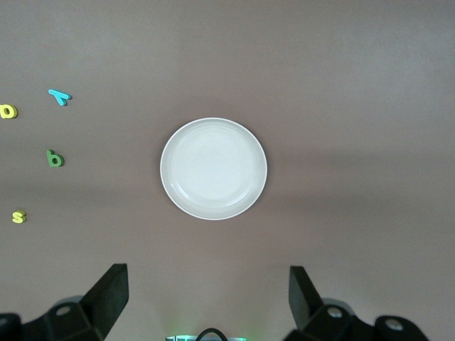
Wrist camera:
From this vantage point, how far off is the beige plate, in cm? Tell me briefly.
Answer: Depth: 52.9 cm.
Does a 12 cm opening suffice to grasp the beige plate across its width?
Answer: nope
